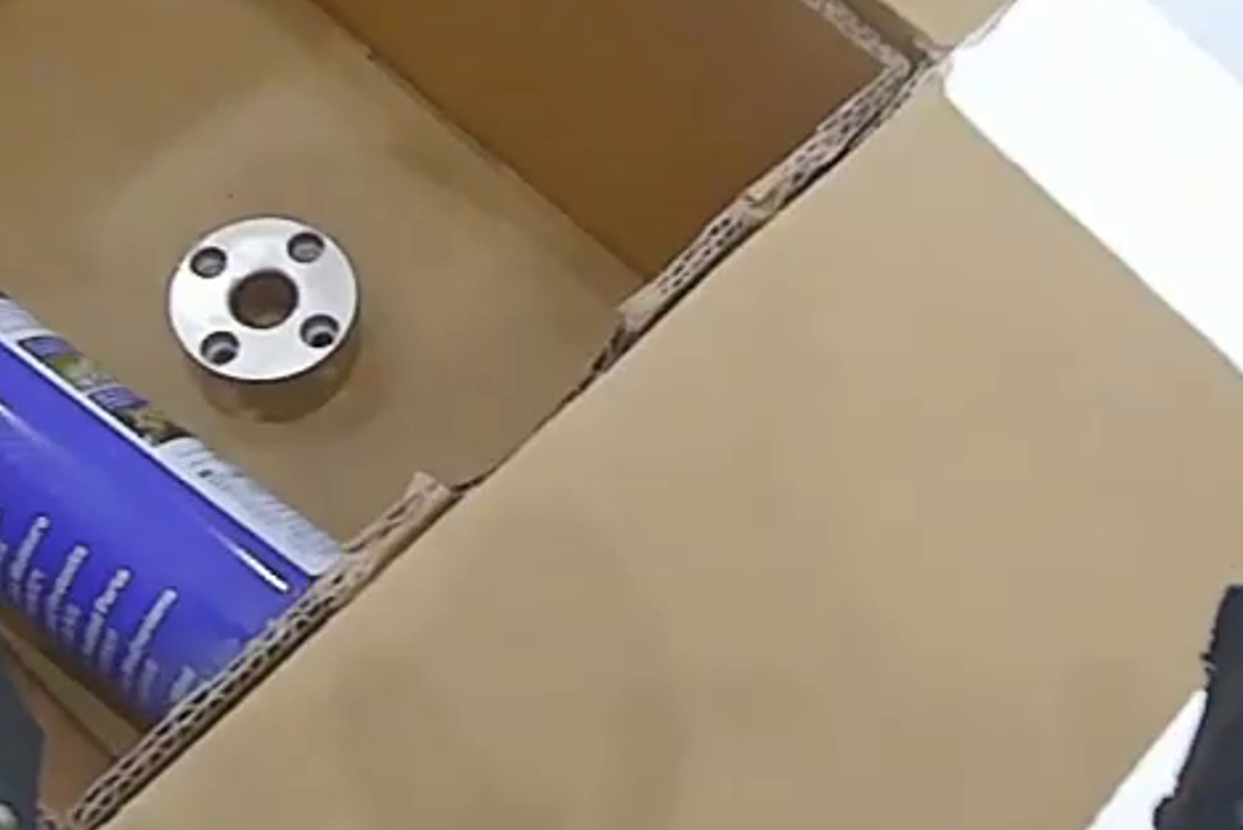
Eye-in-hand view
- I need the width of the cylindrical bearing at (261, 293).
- 57mm
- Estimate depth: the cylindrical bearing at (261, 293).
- 391mm
